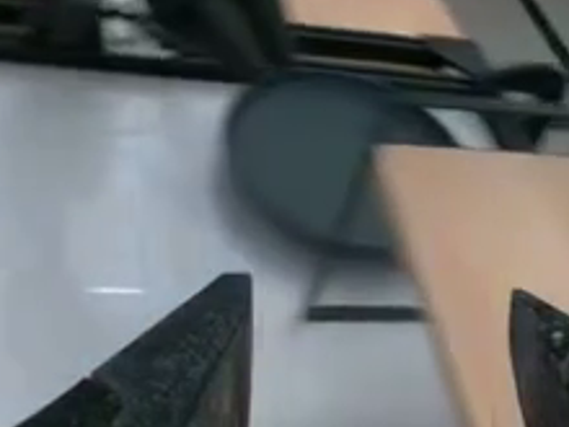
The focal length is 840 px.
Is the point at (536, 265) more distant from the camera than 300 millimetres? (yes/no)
Yes.

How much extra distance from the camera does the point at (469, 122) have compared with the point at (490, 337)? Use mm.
350 millimetres.

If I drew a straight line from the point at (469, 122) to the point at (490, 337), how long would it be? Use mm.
380 millimetres.

